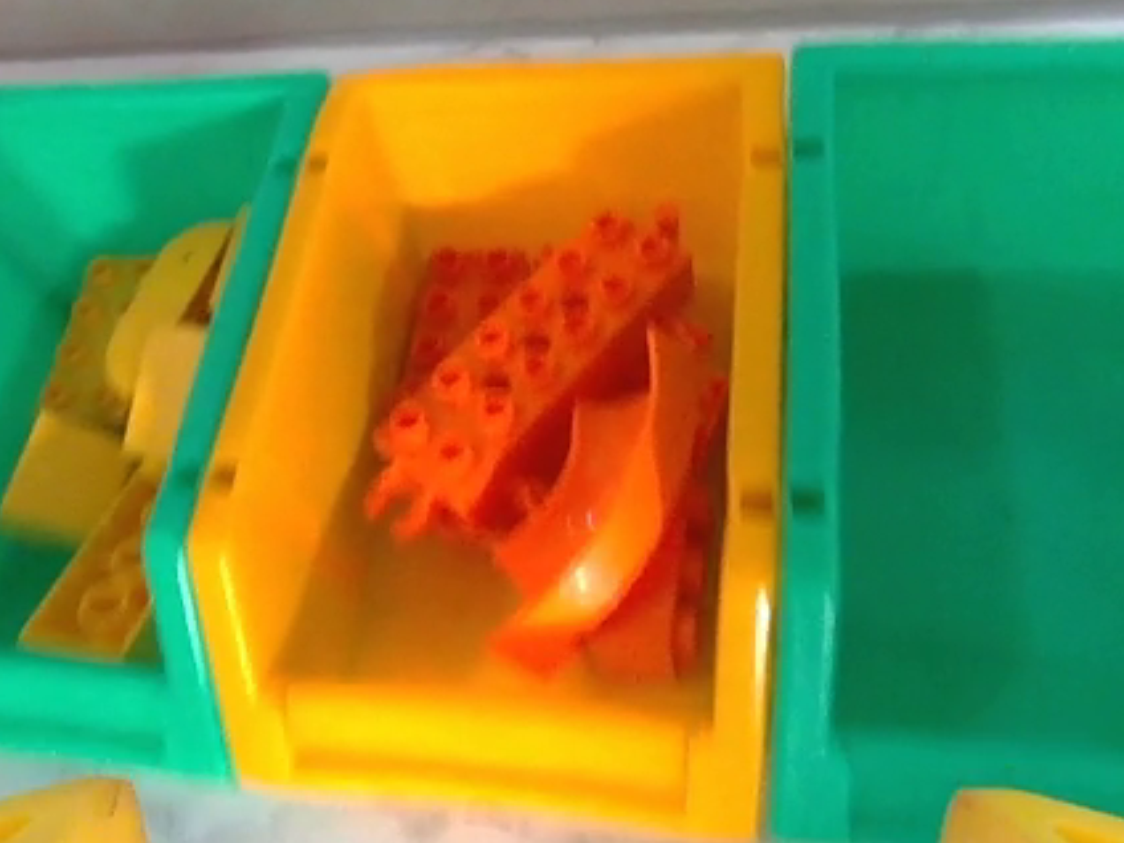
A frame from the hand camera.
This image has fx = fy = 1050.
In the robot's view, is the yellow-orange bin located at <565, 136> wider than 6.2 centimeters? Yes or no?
yes

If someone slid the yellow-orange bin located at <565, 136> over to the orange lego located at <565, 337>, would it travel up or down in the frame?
down

